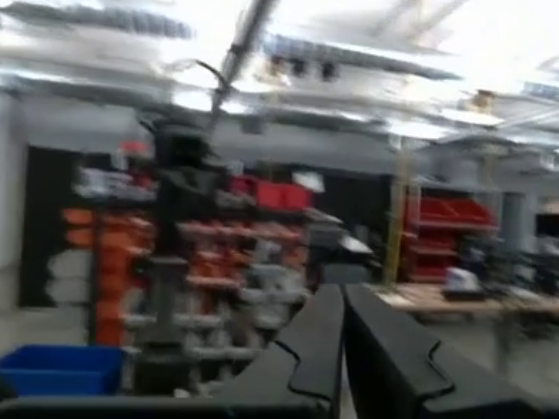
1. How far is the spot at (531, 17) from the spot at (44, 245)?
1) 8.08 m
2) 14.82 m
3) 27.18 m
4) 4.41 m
4)
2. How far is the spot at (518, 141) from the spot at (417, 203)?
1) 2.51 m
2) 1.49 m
2)
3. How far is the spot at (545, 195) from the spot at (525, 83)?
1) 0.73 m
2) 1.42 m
2)
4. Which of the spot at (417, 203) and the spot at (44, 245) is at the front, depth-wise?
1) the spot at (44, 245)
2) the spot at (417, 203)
1)
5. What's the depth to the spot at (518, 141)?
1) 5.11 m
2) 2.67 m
1)
